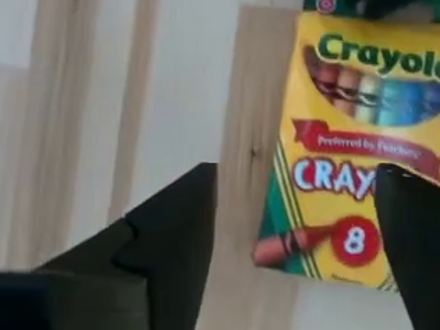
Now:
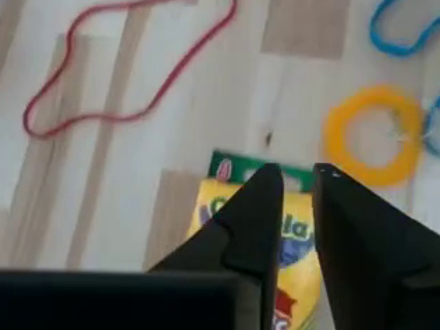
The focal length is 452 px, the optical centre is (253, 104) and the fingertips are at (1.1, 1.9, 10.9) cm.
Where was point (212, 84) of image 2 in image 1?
out of view
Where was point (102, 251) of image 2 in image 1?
[167, 116]
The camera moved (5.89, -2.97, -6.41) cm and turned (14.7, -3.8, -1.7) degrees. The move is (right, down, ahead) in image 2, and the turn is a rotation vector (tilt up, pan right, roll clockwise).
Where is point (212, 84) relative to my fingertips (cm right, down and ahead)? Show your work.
Match in image 1: out of view, so can't triangulate
Estimated depth ≈ 26.1 cm
Right of the camera = (x - centre x) × depth / focal length = (212 - 253) × 26.1 / 452 = -2.4 cm
Down from the camera = (y - centre y) × depth / focal length = (84 - 104) × 26.1 / 452 = -1.2 cm
Offset = (right, down, depth) - fingertips = (-2.4, -1.2, 26.1) - (1.1, 1.9, 10.9) = (-3.5, -3.1, 15.2) cm
If I closed now, would that point be between the fingertips? no
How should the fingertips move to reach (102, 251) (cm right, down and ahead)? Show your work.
Match in image 1: (167, 116)
Lens distortion: small
Corrected for the turn = (167, 116) rotated by (-14.7, 3.8, 1.7) degrees = (193, 232)
Shift in x = 193 - 102 = 91 px
Pixels from centre = 193 - 253 = -60 px
Depth = (focal length × move right - pixels from centre × move ahead) / shift = (452 × 5.89 - (-60) × (-6.41)) / 91 = (2662.28 - 384.6) / 91 = 2277.68 / 91 = 25.0 cm
Right of the camera = (x - centre x) × depth / focal length = (102 - 253) × 25.0 / 452 = -8.4 cm
Down from the camera = (y - centre y) × depth / focal length = (251 - 104) × 25.0 / 452 = 8.1 cm
Offset = (right, down, depth) - fingertips = (-8.4, 8.1, 25.0) - (1.1, 1.9, 10.9) = (-9.5, 6.2, 14.1) cm
If I closed now, would that point be between the fingertips? no
